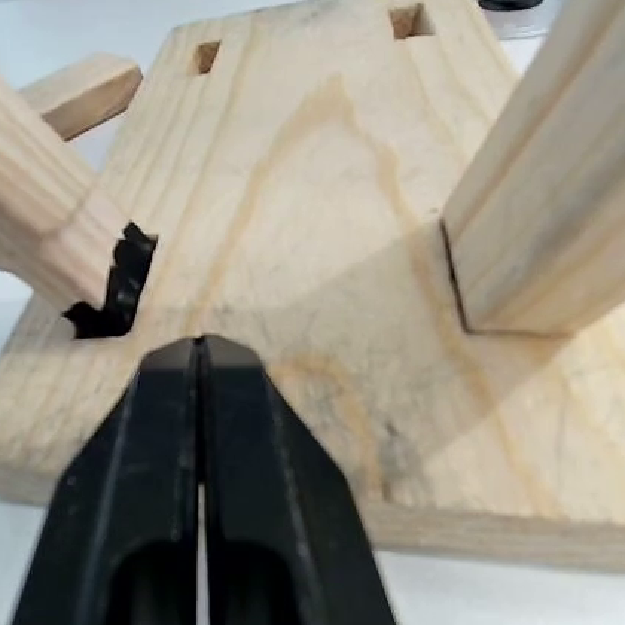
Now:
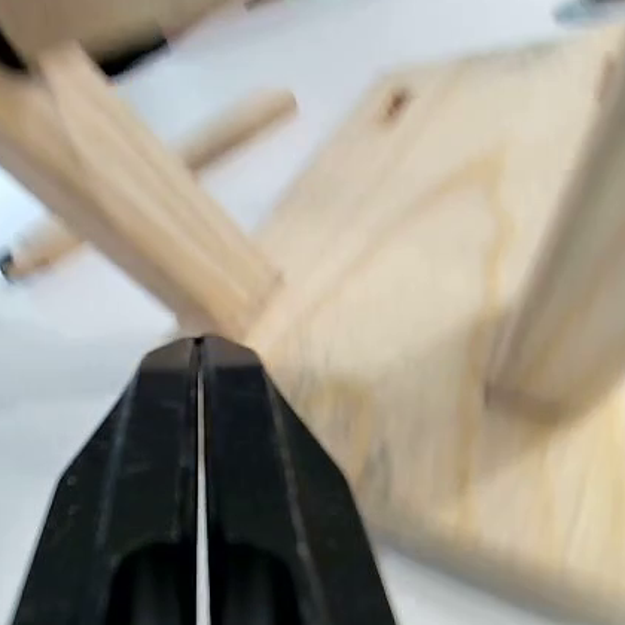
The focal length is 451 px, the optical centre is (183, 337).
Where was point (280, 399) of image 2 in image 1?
on the gripper
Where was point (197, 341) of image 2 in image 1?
on the gripper
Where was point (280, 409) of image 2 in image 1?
on the gripper
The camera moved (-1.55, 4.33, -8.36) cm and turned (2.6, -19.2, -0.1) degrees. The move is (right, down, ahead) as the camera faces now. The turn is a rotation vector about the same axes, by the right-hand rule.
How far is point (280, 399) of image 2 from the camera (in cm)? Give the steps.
In image 1: it moves with the camera, so can't triangulate
Estimated depth ≈ 7.3 cm
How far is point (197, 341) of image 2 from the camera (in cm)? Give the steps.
In image 1: it moves with the camera, so can't triangulate
Estimated depth ≈ 9.4 cm
